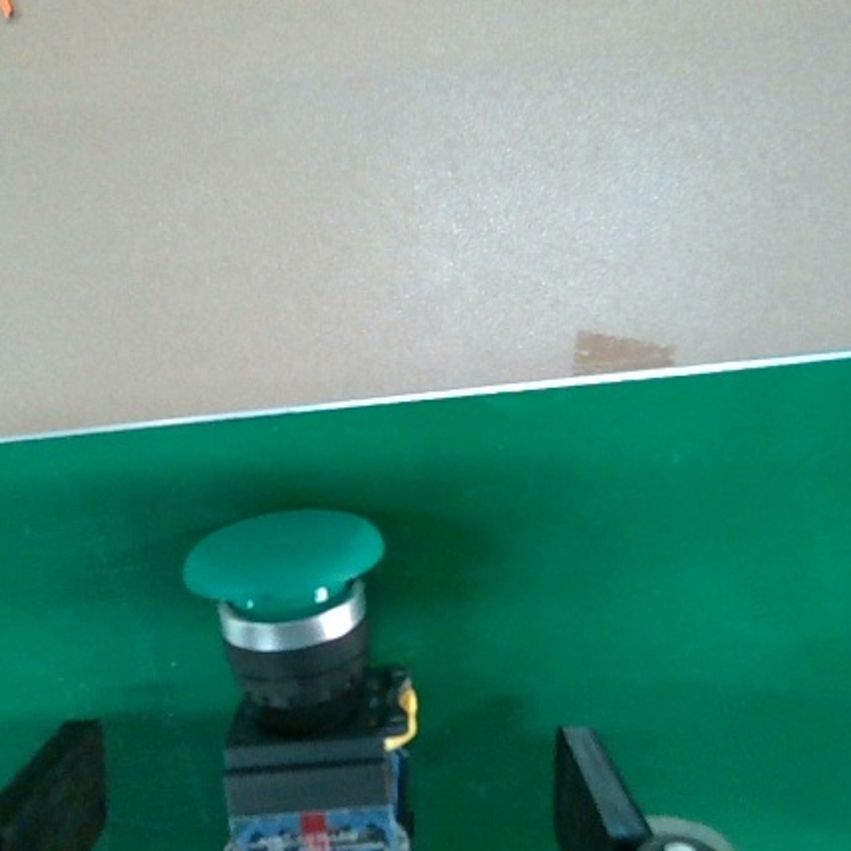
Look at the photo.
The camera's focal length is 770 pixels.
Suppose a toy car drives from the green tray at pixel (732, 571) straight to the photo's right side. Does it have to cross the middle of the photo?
no
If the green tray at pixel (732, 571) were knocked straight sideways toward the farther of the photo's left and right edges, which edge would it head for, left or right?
left
